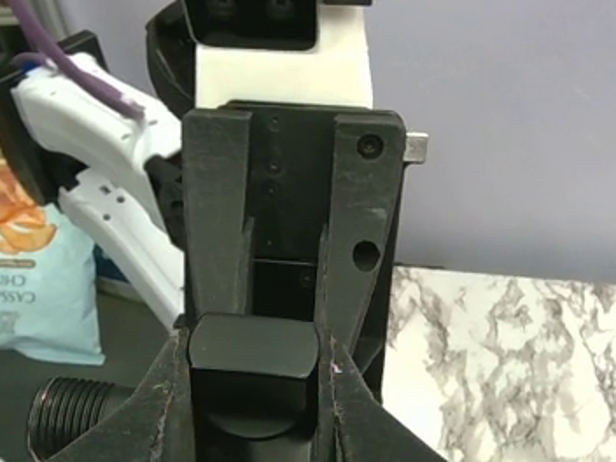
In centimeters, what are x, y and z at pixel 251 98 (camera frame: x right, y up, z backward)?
(-1.9, 4.4, -23.0)

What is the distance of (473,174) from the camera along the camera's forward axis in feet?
2.35

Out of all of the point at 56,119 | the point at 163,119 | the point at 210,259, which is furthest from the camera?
the point at 56,119

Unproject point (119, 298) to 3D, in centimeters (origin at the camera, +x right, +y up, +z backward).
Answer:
(-21.7, -7.8, -78.2)

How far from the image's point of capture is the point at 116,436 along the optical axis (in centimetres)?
9.2

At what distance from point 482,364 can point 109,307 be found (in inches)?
16.21

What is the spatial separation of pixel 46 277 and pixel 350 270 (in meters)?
0.57

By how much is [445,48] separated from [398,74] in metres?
0.05

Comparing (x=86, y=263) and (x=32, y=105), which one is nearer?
(x=32, y=105)

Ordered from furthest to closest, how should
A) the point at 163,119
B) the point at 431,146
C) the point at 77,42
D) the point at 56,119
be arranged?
the point at 431,146
the point at 77,42
the point at 56,119
the point at 163,119

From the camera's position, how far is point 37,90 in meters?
0.48

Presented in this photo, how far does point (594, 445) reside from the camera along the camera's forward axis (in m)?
0.60

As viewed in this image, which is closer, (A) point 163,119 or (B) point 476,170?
(A) point 163,119

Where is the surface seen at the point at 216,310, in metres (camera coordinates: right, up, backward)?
(-0.027, -0.023, -0.199)

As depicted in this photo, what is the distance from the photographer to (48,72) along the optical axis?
1.613 ft

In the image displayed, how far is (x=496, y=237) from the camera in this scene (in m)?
0.77

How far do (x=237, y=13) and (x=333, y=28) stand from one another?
0.03 m

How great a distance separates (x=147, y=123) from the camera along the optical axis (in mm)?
421

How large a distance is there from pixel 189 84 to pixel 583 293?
0.57 metres

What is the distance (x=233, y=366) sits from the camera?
120mm

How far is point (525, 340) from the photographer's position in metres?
0.69

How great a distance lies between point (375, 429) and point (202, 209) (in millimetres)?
127

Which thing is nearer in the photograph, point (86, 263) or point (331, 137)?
point (331, 137)
